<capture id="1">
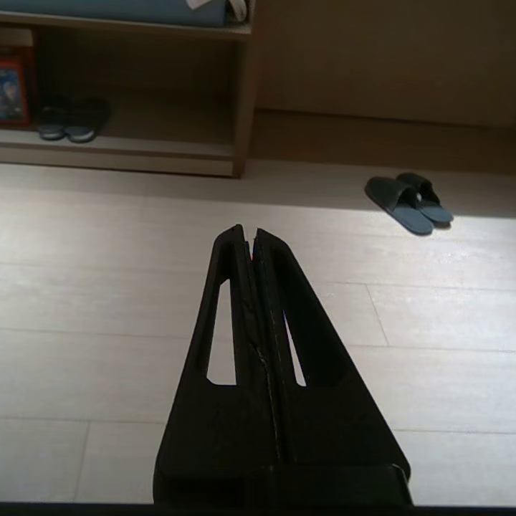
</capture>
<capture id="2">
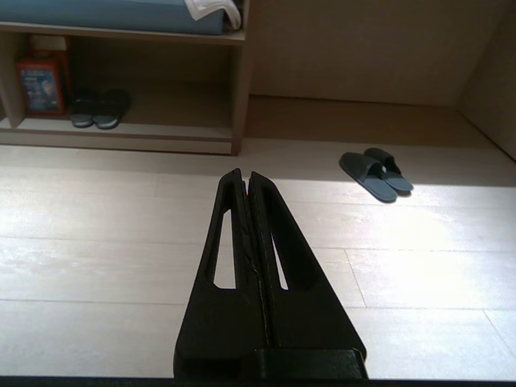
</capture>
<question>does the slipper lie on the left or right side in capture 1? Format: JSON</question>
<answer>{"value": "right"}</answer>
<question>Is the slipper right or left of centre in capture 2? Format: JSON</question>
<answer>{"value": "right"}</answer>
